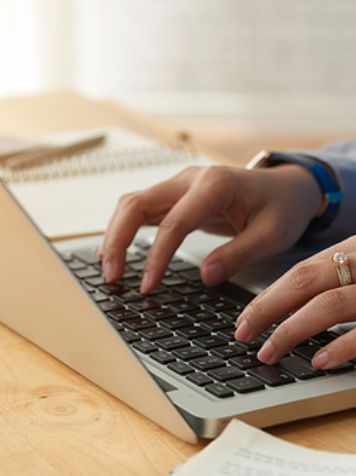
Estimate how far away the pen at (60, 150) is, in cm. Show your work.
Edges: (2, 165), (105, 139)
Physical size parallel to the image plane ≈ 9.6 cm
Size in the image = √((105 - 2)² + (165 - 139)²) = 106 px
Focal length ≈ 1580 px
Depth = focal length × physical size / size in the image = 1580 × 9.6 / 106 = 143.1 cm
